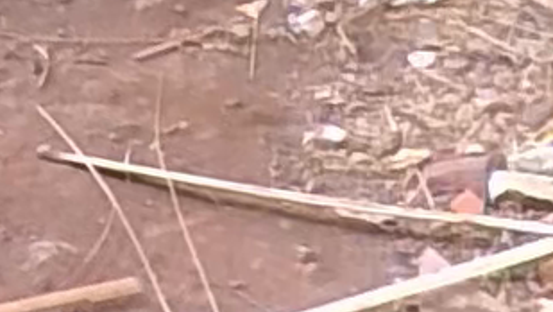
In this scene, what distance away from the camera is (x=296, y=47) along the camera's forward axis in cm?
163.5

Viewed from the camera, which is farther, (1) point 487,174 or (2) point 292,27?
(2) point 292,27

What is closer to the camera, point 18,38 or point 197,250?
point 197,250

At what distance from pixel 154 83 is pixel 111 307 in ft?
1.486

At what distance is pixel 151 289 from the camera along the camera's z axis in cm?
116.9

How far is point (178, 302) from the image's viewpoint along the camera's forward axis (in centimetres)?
117.6

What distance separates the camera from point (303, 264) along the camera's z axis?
4.065 ft

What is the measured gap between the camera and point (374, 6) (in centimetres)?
167.2

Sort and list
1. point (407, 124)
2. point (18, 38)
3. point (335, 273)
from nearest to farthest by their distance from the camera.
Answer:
point (335, 273) → point (407, 124) → point (18, 38)

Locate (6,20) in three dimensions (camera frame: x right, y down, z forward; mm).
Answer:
(-394, -197, 1648)

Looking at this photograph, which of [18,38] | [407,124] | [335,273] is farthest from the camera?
[18,38]

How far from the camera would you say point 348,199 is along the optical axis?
1305mm

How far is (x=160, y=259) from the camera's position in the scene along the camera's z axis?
1230mm

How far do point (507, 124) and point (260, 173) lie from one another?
31.9 centimetres

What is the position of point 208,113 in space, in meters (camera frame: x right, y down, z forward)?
(-0.088, -0.054, 1.471)

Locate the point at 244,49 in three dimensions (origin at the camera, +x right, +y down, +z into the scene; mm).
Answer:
(-46, -151, 1626)

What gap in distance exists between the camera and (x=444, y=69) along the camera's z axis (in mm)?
1567

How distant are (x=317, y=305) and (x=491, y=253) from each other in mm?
202

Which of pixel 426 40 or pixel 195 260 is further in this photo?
pixel 426 40

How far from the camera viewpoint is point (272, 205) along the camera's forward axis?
4.310ft

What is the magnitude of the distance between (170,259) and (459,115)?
440 millimetres

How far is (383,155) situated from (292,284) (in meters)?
0.254

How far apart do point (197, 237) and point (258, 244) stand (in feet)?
0.223
